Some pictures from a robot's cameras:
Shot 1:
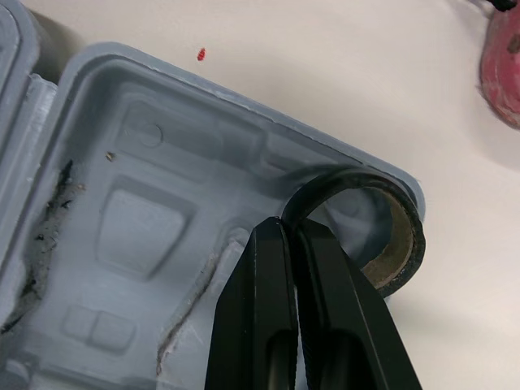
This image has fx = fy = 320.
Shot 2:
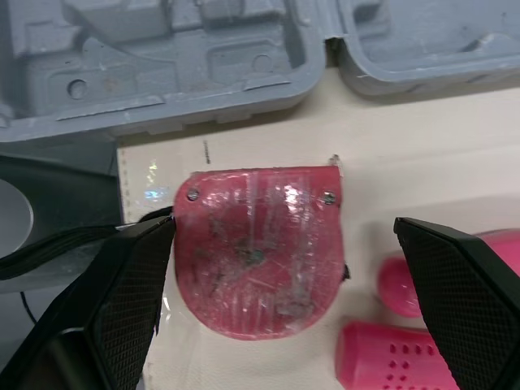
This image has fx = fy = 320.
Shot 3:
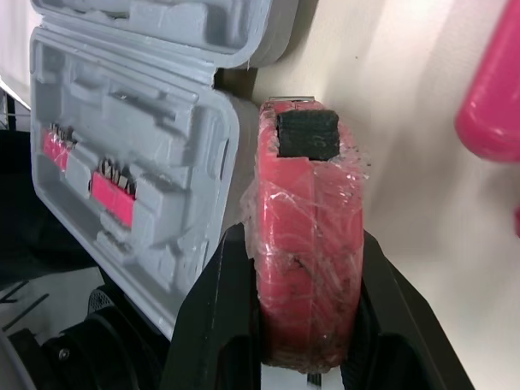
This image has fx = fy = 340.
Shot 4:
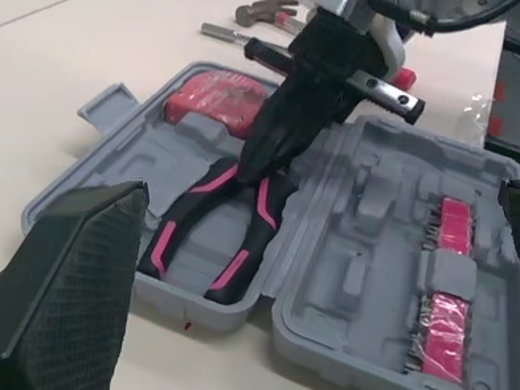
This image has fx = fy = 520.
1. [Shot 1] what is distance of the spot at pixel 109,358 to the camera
about 110 mm
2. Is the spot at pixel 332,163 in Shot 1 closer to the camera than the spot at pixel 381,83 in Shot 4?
yes
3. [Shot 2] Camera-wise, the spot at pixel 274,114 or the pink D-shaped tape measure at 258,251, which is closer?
the pink D-shaped tape measure at 258,251
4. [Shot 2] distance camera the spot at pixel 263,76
about 115 mm
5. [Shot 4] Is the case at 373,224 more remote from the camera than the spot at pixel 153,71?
no
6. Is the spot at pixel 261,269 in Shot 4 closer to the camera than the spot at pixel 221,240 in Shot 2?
no
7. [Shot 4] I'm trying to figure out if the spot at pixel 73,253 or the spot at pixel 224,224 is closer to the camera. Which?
the spot at pixel 73,253
